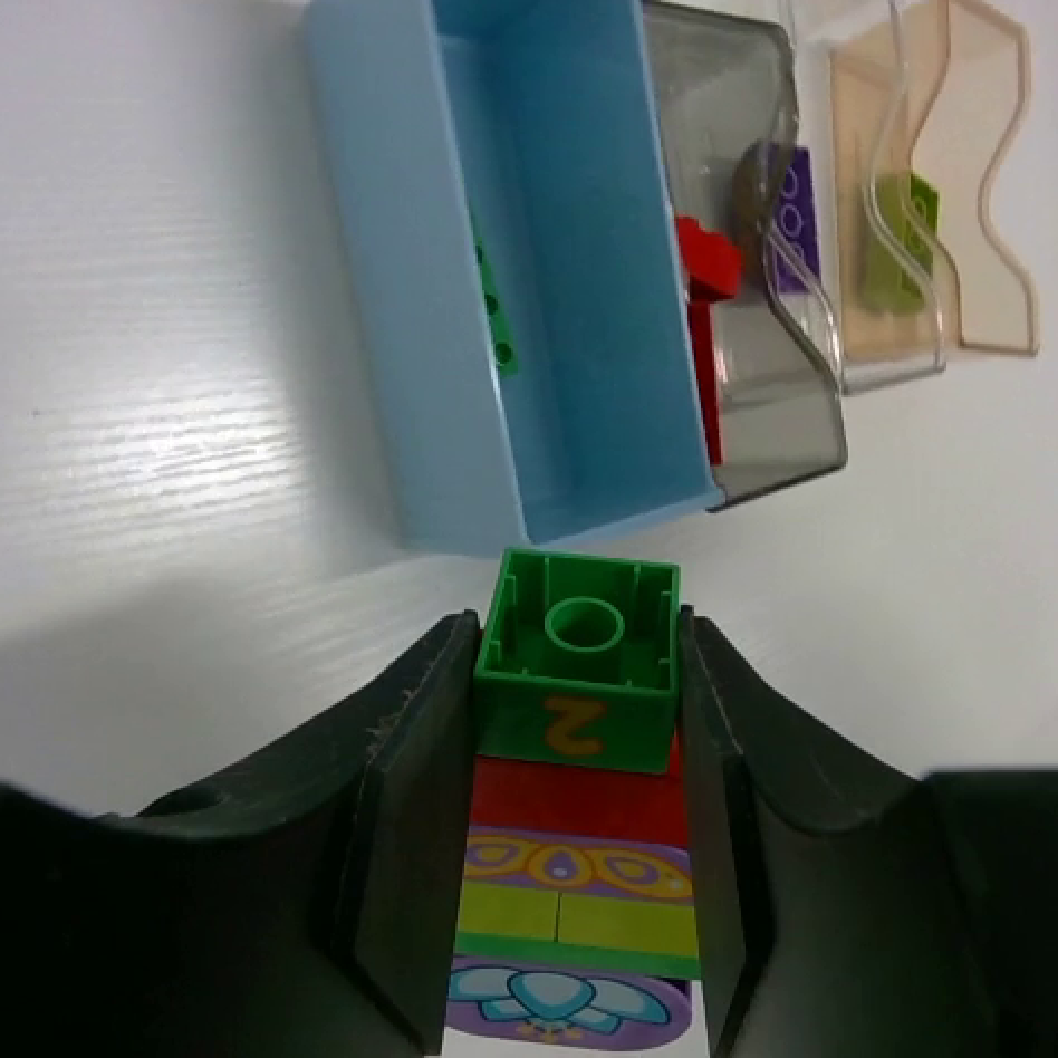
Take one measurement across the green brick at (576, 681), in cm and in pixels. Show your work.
Actual size ~ 3.5 cm
Edges: (568, 762), (589, 555)
Apparent size = sqrt((589 - 568)**2 + (762 - 555)**2) = 208 px
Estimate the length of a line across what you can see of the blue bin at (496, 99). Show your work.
Actual size ~ 9.7 cm
Edges: (355, 279), (673, 227)
Apparent size = sqrt((673 - 355)**2 + (279 - 227)**2) = 322 px
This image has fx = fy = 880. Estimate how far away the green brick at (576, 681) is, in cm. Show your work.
Distance = focal length * actual size / apparent size = 880 * 3.5 / 208 = 14.8 cm
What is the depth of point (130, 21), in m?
0.231
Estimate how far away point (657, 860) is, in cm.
15.6
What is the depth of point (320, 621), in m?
0.265
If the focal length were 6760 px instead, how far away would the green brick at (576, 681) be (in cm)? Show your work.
Distance = focal length * actual size / apparent size = 6760 * 3.5 / 208 = 113.8 cm
